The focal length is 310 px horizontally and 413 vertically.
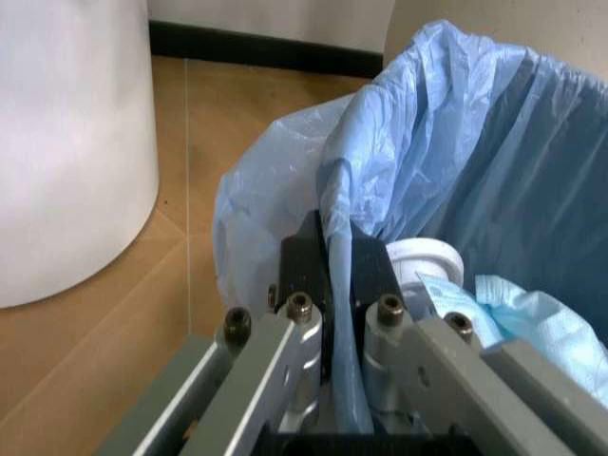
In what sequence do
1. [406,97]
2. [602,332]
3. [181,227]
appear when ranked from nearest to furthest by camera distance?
1. [406,97]
2. [602,332]
3. [181,227]

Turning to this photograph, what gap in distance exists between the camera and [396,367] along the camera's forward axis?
8.4 cm

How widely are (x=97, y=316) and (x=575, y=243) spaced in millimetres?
497

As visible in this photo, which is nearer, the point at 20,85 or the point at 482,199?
the point at 482,199

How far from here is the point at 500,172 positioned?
0.629 ft

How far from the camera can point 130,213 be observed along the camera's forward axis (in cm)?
43.9

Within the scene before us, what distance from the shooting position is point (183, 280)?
45.6cm

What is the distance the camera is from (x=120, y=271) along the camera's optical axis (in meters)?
0.440

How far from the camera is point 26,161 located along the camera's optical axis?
296 mm

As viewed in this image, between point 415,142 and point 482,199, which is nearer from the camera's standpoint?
point 415,142

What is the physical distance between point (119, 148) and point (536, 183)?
1.389ft

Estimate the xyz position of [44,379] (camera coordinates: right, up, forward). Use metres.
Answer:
(-0.300, -0.131, 0.350)

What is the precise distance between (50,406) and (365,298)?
410 mm

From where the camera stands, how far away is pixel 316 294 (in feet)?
0.317

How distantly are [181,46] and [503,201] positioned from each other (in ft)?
2.541

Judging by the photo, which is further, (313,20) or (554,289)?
(313,20)

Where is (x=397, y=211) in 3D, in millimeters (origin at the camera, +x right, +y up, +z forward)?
(60, 8, 192)

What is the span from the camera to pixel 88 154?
0.341 m

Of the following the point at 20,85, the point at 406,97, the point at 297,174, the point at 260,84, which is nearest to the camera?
the point at 406,97

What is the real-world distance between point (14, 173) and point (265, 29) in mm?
635

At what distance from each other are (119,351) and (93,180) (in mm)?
162

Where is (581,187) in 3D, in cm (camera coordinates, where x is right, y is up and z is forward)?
(16.6, 1.8, 18.0)

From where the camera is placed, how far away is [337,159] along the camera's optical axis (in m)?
0.115
